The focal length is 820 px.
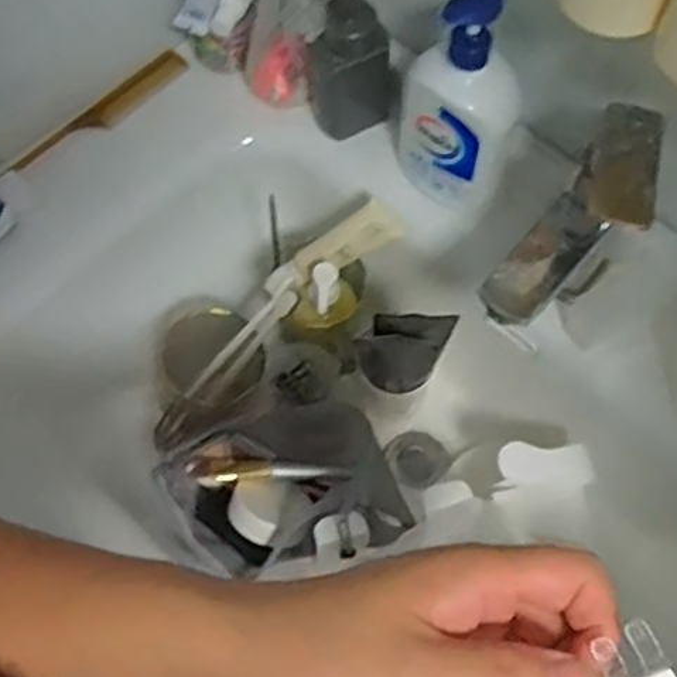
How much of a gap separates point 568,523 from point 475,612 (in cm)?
42.3

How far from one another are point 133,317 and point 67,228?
98mm

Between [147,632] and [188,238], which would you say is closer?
[147,632]

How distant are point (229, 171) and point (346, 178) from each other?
0.10m

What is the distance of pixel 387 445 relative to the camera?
746 millimetres

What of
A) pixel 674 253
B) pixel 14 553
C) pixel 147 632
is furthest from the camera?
pixel 674 253

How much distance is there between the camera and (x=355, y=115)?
697 mm

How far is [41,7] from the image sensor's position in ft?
2.10

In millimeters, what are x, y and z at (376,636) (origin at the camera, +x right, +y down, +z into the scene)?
(11, 88, 243)

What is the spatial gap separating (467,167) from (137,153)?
11.01 inches

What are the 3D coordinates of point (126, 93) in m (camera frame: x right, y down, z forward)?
(-0.183, -0.212, 0.719)

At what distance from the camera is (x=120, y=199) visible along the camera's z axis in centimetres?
68.8

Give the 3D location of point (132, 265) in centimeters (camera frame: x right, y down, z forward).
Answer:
(-17.5, -6.3, 70.9)

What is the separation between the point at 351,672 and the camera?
24.3 cm

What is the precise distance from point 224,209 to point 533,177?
27.0cm

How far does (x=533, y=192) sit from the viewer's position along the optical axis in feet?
2.20

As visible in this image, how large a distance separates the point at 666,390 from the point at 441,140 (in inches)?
9.97

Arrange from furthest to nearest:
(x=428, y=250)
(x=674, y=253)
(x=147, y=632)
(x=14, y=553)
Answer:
(x=428, y=250), (x=674, y=253), (x=14, y=553), (x=147, y=632)

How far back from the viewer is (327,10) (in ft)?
1.98

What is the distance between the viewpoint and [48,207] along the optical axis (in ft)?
2.20

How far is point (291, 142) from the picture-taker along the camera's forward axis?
71.2 cm

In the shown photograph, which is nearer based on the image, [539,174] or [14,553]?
[14,553]

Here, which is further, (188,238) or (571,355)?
(188,238)
